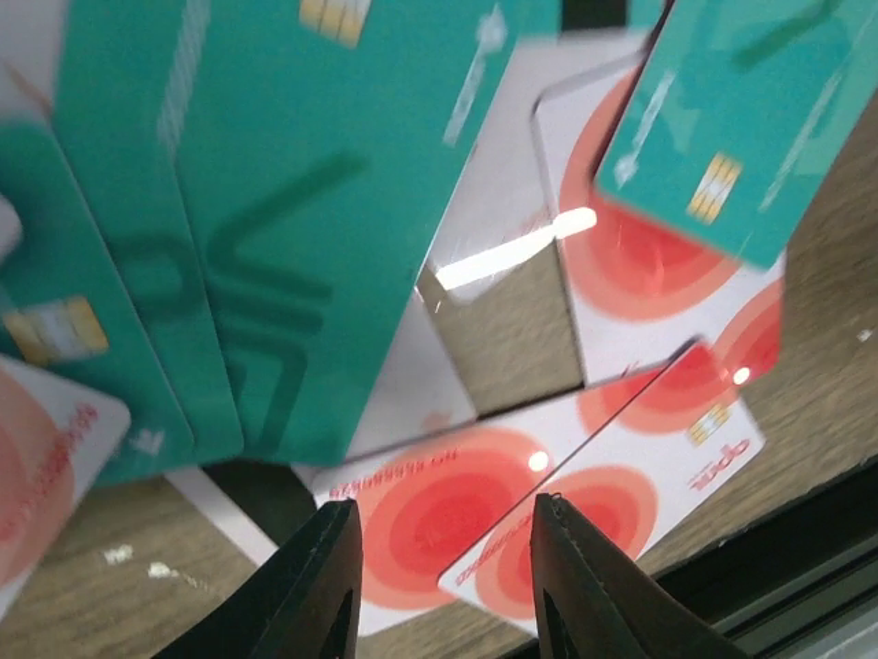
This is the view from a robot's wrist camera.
Question: In the image from the wrist camera, what shift lines the gripper up on the teal card at <755, 89>?
A) right by 6 cm, then down by 7 cm B) left by 6 cm, then up by 7 cm C) right by 6 cm, then up by 7 cm D) left by 6 cm, then down by 7 cm
Answer: C

Question: how far in front of the tool tip is the teal card at <755, 89>, along the approach
Roughly is fine.
Answer: 4 cm

